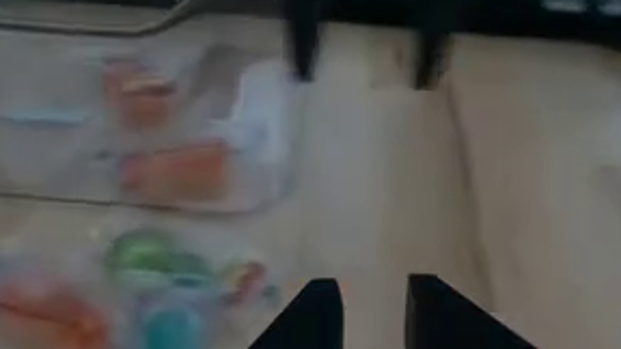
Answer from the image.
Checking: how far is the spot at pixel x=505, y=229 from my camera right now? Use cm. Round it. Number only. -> 29
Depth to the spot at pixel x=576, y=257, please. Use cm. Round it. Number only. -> 28
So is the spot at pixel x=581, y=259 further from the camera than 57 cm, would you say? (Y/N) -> N.
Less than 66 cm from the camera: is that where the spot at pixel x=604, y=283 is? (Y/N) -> Y.
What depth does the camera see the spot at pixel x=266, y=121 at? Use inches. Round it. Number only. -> 13
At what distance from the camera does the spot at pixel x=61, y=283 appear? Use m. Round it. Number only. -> 0.24
